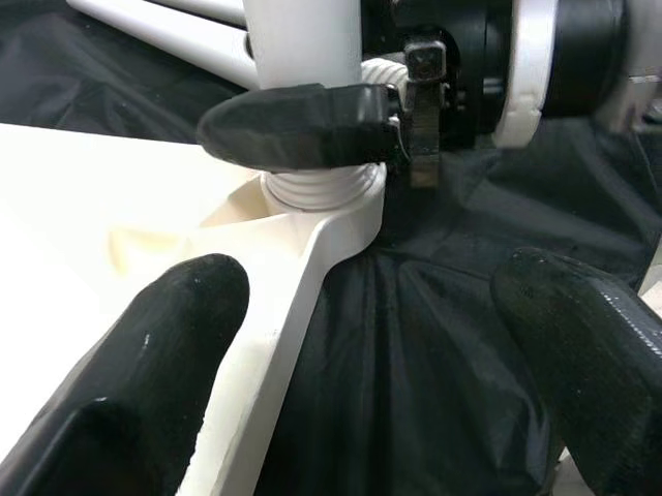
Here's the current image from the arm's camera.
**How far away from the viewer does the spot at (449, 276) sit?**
about 16.4 centimetres

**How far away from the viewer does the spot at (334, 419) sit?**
about 14.5 centimetres

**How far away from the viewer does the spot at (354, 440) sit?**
about 13.9 centimetres

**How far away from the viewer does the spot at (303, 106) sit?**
about 13.2 centimetres

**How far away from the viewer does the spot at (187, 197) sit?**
about 20.1 centimetres

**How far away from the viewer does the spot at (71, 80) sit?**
about 29.8 centimetres

